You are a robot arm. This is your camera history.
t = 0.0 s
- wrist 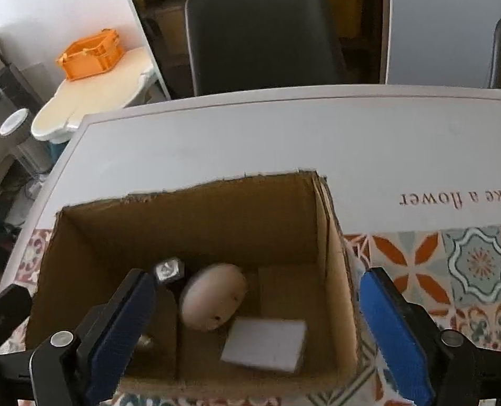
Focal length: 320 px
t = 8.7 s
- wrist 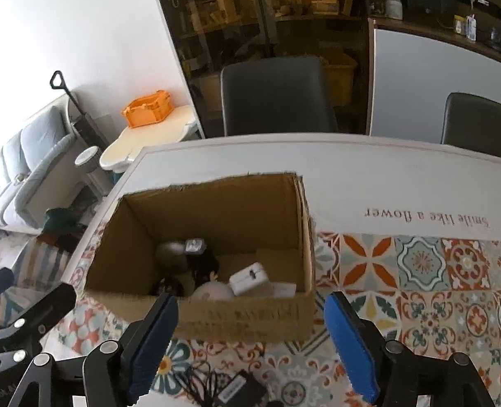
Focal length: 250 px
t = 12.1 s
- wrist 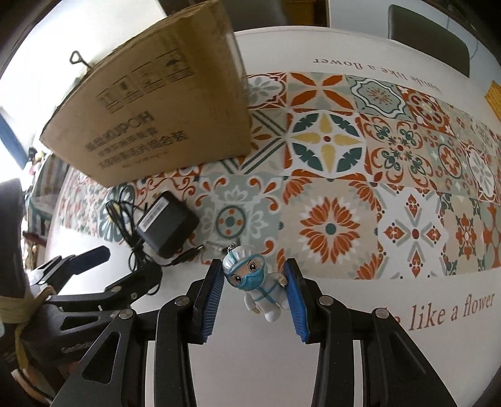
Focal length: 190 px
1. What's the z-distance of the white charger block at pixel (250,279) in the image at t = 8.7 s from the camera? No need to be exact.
Roughly 287 millimetres from the viewpoint.
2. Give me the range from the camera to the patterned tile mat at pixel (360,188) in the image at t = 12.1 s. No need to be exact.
163 millimetres or so.
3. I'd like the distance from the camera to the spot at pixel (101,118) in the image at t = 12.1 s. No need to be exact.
Depth: 115 millimetres.
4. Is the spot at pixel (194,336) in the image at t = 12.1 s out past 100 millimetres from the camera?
No
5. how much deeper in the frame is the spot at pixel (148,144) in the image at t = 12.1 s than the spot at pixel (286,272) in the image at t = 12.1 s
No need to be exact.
Roughly 55 millimetres farther from the camera.
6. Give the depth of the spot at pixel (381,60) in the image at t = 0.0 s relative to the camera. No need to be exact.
Depth: 982 millimetres.
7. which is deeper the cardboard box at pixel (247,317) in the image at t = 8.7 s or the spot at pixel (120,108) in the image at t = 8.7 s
The spot at pixel (120,108) in the image at t = 8.7 s lies farther out.
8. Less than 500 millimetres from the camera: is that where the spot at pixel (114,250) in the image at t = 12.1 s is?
Yes
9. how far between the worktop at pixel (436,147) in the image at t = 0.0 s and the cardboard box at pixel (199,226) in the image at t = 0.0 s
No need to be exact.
I get 359 millimetres.
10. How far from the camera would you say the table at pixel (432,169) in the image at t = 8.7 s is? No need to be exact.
It's roughly 452 millimetres from the lens.
